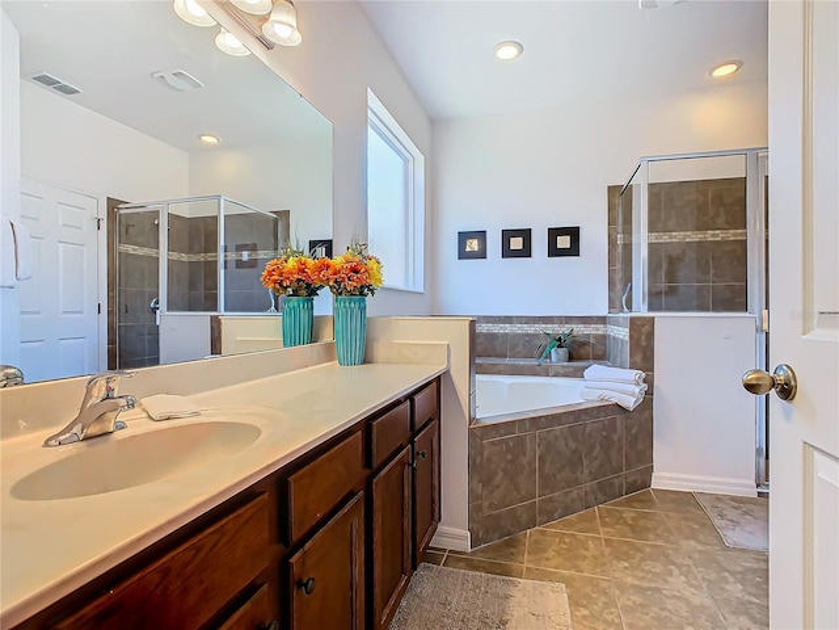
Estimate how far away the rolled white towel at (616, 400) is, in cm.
248.0
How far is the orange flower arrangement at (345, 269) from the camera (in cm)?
183.2
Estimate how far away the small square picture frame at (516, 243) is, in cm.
367.2
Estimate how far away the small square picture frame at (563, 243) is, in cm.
357.5
